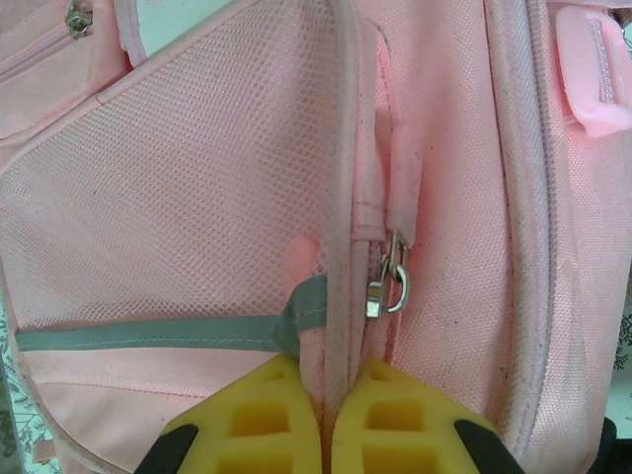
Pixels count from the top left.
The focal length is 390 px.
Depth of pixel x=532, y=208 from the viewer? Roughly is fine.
Around 9 cm.
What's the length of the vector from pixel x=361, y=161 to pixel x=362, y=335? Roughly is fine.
Around 4 cm.
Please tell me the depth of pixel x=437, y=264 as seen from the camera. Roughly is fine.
Around 9 cm.
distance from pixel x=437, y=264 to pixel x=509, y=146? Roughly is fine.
Around 3 cm.
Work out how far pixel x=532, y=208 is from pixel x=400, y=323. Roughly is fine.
Around 4 cm.
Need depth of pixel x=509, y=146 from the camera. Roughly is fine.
Around 9 cm.
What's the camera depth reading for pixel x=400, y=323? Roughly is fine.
Around 9 cm.
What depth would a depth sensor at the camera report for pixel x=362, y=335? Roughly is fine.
Around 8 cm.
